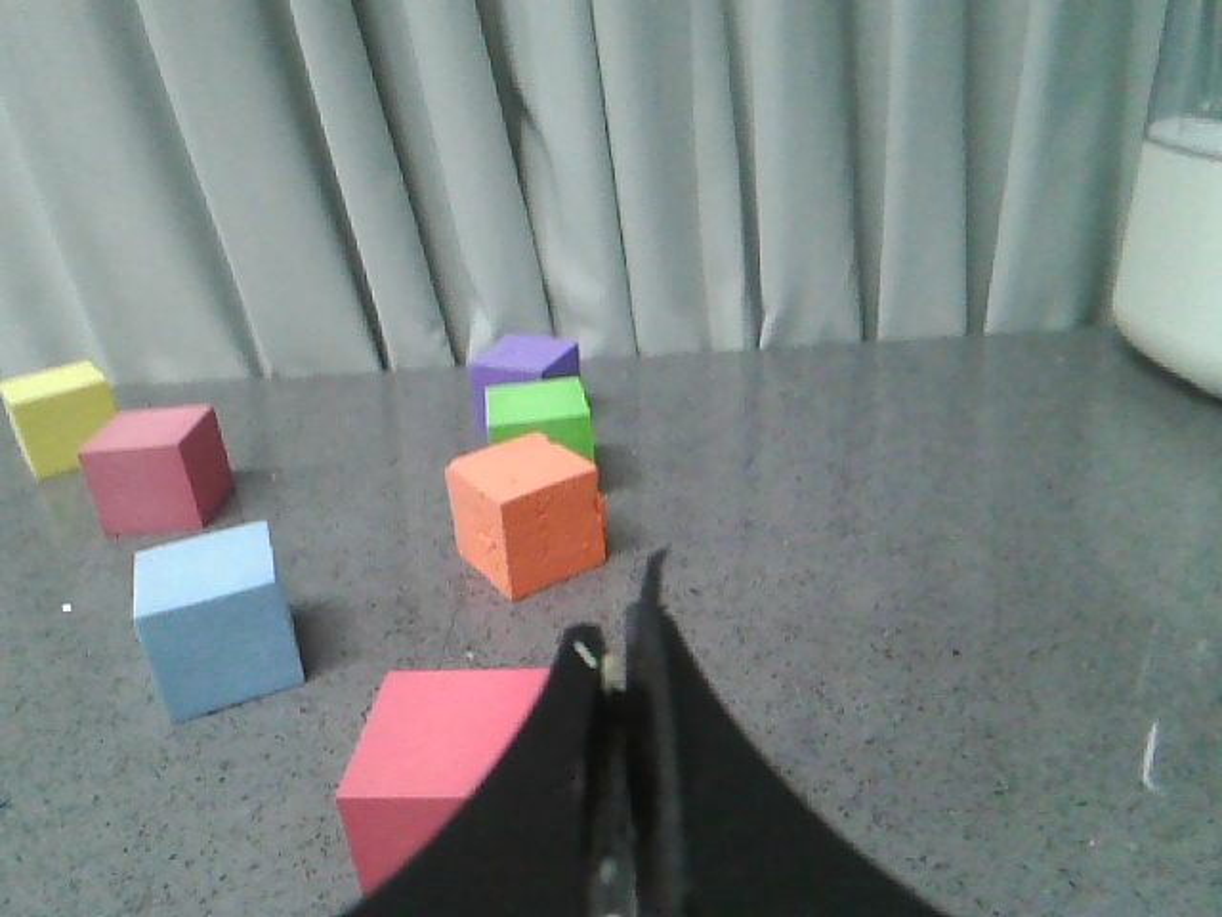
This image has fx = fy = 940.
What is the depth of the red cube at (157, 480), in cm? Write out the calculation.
True size ≈ 7.7 cm
Edges: (152, 410), (162, 530)
Size in pixels = √((162 − 152)² + (530 − 410)²) = 120 px
Depth = focal length × true size ÷ size in pixels = 940 × 7.7 ÷ 120 = 60.3 cm
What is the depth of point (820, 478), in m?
0.58
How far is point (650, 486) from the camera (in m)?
0.59
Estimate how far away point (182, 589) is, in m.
0.42
